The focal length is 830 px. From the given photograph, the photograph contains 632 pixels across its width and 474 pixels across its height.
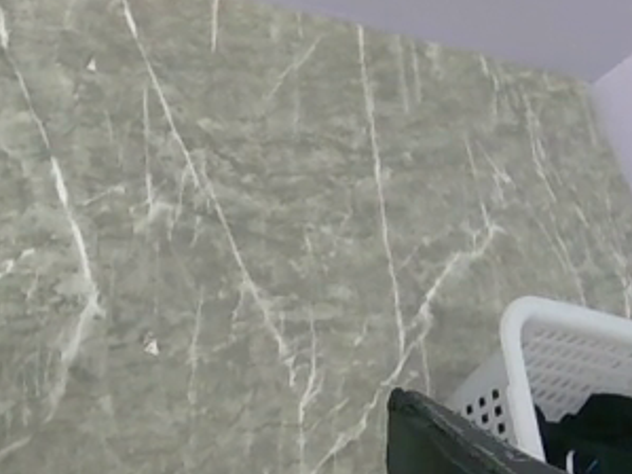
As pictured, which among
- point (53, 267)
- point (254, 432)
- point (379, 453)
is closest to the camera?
point (53, 267)

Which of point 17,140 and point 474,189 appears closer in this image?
point 17,140

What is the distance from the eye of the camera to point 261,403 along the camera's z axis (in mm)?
489

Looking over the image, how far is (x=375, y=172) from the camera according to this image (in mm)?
663

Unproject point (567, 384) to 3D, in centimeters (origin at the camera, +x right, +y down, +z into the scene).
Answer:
(17.0, 10.2, 59.6)

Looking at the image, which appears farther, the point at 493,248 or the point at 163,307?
the point at 493,248

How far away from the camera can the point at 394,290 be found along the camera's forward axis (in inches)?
24.03

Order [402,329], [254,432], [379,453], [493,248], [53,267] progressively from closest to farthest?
1. [53,267]
2. [254,432]
3. [379,453]
4. [402,329]
5. [493,248]

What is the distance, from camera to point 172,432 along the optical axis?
1.449 feet

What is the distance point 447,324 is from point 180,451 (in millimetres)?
259

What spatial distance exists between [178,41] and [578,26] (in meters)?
0.45

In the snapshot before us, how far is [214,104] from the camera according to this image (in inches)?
23.10

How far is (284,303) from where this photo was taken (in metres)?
0.54

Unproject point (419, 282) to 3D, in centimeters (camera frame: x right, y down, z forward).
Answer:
(7.5, 3.5, 63.3)

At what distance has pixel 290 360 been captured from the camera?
519 millimetres

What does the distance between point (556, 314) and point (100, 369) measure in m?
0.28

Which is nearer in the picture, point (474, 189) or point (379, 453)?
point (379, 453)

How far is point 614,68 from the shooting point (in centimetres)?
96.6

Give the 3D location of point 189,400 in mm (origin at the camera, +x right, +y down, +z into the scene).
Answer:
(-71, 93, 458)

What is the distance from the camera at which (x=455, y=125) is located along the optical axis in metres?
0.77

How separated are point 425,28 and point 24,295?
1.619 feet

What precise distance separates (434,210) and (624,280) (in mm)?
238

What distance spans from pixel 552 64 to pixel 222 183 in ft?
1.62
